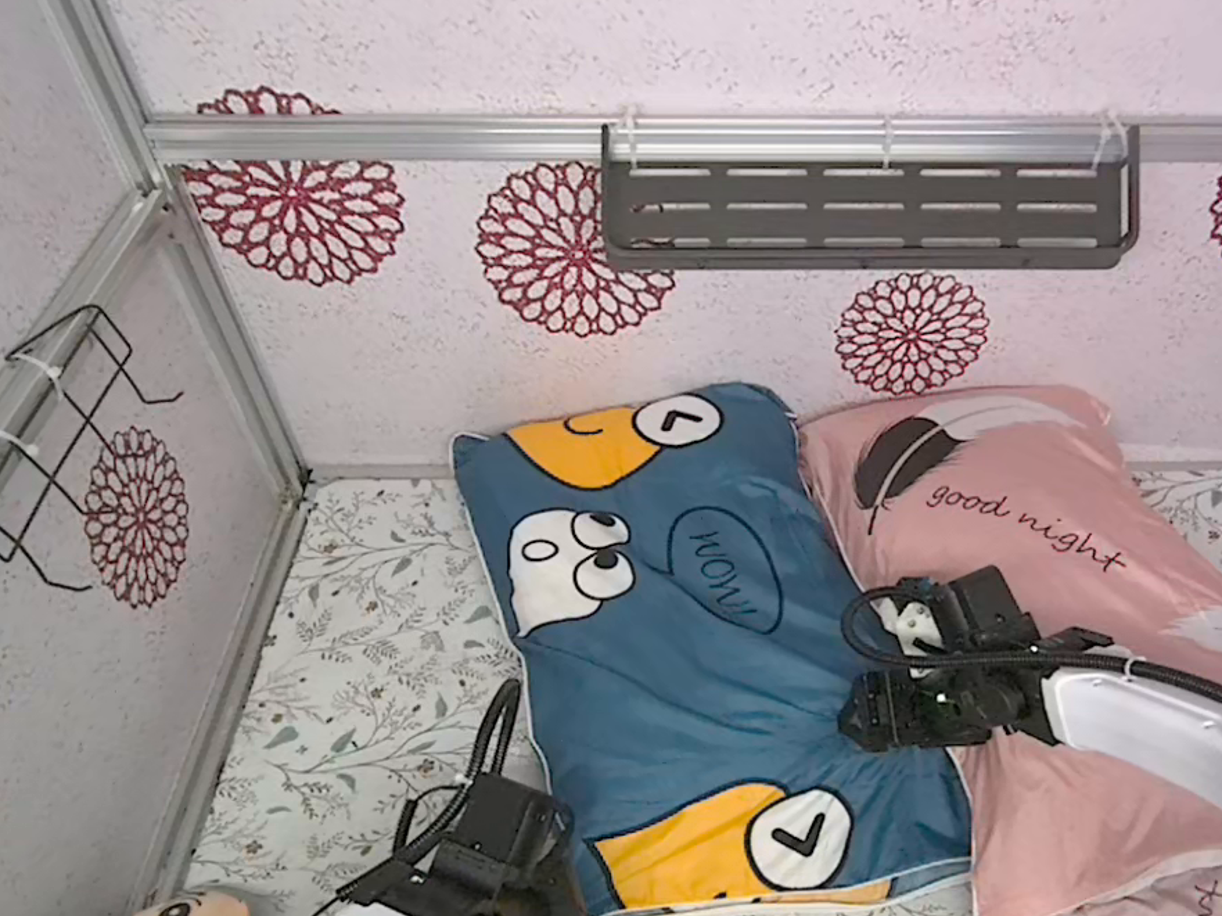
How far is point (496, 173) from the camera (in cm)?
99.7
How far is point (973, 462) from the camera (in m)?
1.058
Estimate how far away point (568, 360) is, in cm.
116.8
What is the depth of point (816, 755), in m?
0.917
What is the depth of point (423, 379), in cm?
117.5
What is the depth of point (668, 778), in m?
0.915
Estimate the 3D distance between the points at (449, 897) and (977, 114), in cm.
80.2
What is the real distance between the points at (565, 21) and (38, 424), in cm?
53.6
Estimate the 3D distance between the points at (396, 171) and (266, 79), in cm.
12.9
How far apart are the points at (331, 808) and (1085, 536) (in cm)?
74.9
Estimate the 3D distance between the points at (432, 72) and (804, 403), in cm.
52.7
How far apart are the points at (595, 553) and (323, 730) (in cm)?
31.8
